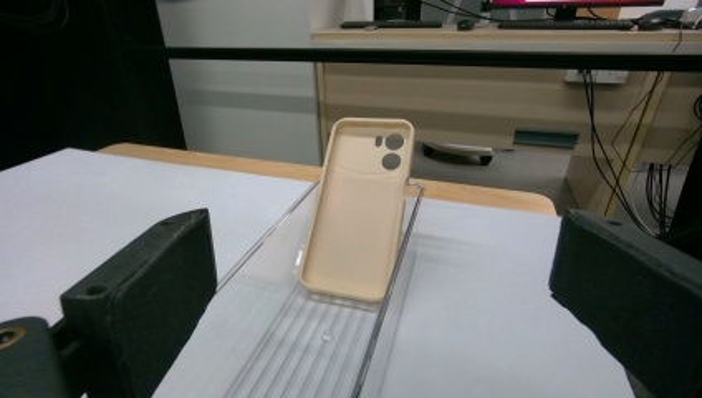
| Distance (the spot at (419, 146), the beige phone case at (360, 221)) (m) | 2.10 |
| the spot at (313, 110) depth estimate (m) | 1.59 |
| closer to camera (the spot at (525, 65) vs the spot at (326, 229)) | spot at (326, 229) |
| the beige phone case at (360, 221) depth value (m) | 0.31 |
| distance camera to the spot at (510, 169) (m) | 2.01 |
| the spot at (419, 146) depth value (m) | 2.34 |
